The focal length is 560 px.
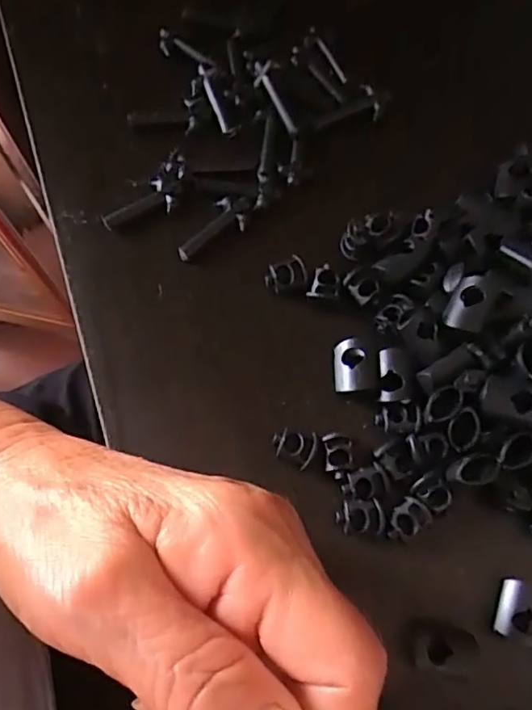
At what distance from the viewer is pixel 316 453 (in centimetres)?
19.5

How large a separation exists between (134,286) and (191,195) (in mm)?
44

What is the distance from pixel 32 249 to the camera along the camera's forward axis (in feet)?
2.083

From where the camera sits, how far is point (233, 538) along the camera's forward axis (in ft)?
0.399

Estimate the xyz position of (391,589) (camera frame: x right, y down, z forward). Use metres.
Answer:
(0.044, 0.082, 0.191)

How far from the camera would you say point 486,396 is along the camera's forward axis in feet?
0.637

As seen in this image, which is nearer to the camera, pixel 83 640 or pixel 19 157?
pixel 83 640

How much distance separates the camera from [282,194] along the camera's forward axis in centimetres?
23.9

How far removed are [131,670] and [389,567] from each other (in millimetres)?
112

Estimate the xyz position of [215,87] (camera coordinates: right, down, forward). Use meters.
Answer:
(-0.023, -0.117, 0.257)

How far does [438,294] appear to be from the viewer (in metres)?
0.215

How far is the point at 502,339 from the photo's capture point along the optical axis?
0.204m

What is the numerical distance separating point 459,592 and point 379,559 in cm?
2.8

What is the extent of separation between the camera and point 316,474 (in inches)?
7.64

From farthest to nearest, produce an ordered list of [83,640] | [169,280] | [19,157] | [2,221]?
[2,221] → [19,157] → [169,280] → [83,640]

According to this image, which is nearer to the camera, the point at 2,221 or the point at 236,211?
the point at 236,211

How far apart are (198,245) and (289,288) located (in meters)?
0.042

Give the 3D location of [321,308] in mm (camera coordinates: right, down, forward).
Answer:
(21, -17, 219)

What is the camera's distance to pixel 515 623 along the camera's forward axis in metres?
0.176

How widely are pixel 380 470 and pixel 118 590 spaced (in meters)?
0.108

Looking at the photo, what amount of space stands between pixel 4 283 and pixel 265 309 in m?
0.648

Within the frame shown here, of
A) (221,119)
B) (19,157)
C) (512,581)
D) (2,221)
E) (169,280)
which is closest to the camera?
(512,581)

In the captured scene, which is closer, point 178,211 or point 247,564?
point 247,564
